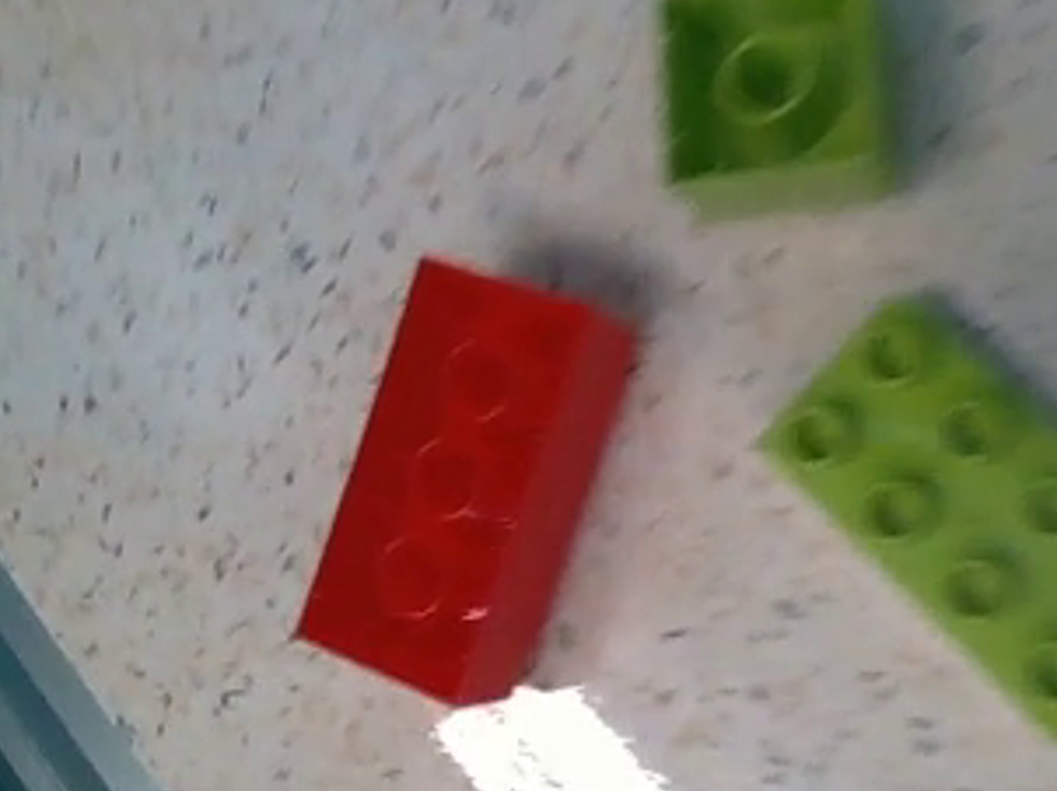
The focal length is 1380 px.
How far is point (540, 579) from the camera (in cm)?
21.8
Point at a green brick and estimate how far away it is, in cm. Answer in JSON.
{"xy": [1023, 540], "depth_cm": 19.3}
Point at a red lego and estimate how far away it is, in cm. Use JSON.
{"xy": [502, 383], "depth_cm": 20.8}
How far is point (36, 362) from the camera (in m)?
0.27
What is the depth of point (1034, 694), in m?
0.19
